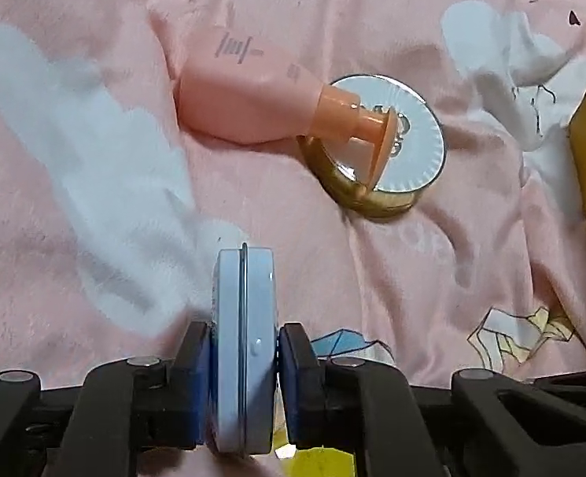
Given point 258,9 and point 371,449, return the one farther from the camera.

Point 258,9

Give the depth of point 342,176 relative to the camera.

About 11.1 inches

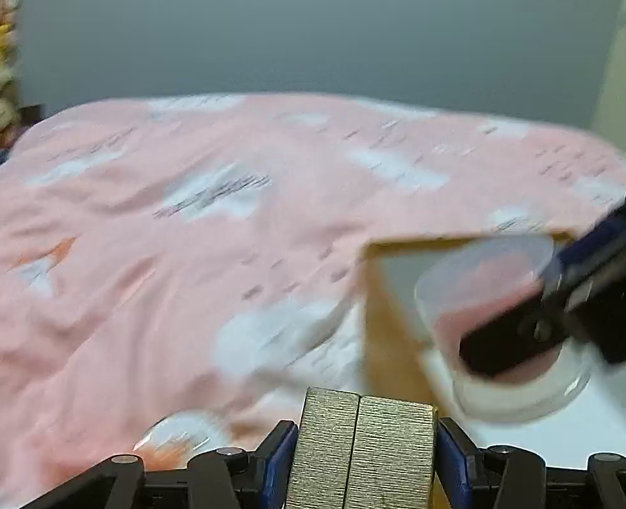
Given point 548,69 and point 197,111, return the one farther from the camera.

Point 548,69

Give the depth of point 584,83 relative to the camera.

About 90.4 inches

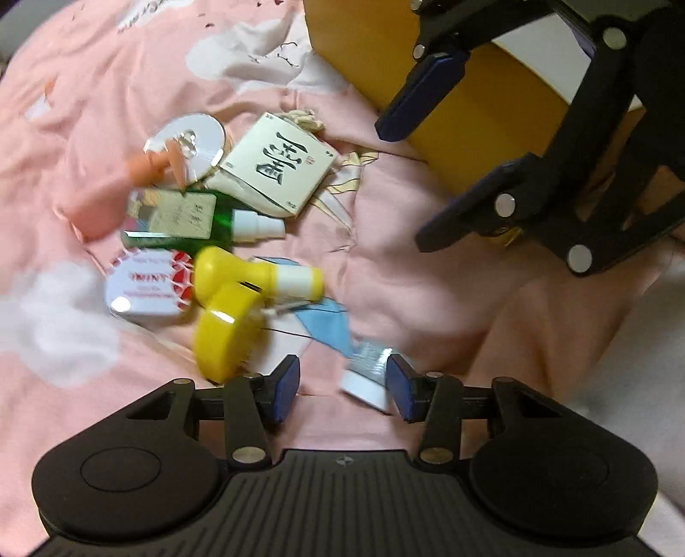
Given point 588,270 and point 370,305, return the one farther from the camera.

Point 370,305

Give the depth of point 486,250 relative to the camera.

About 7.9 inches

